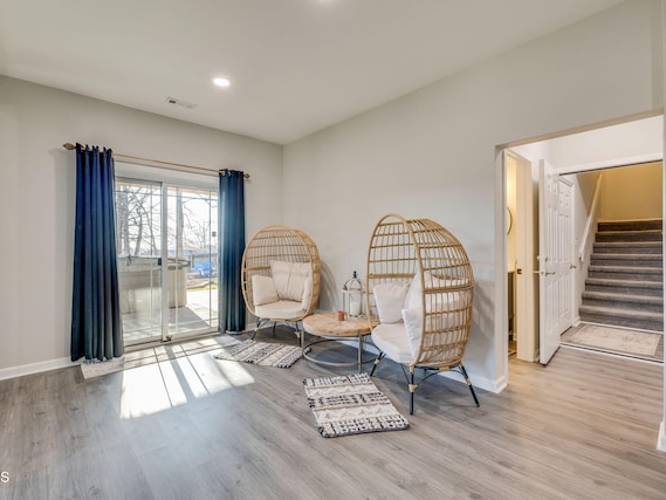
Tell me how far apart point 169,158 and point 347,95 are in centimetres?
218

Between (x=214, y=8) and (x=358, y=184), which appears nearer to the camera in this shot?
(x=214, y=8)

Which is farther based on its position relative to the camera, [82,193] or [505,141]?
[82,193]

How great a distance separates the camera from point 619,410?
2.43m

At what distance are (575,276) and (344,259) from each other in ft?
10.6

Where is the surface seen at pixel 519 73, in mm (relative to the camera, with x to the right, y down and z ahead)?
(1403, -1338, 2543)

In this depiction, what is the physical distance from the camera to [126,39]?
7.73 ft

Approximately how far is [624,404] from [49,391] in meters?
4.46

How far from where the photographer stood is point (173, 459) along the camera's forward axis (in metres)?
1.83

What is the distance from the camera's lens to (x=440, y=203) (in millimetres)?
3052

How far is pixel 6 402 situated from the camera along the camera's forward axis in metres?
2.41

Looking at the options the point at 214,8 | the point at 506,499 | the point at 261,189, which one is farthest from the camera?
the point at 261,189

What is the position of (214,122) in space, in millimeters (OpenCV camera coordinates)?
(-1448, -1557, 3971)

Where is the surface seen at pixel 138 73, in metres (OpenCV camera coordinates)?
(-1.69, -1.54, 2.81)

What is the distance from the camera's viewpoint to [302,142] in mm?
4597

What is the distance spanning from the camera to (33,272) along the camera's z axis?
2.95m

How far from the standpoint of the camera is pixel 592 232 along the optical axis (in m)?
5.97

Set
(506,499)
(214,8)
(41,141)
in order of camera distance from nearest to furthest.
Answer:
1. (506,499)
2. (214,8)
3. (41,141)

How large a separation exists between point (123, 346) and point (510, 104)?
4.29 meters

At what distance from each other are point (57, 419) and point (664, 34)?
4.46m

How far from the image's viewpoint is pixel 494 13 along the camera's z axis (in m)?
2.17

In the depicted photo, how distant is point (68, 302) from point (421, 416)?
3369mm

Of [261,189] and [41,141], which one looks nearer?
[41,141]
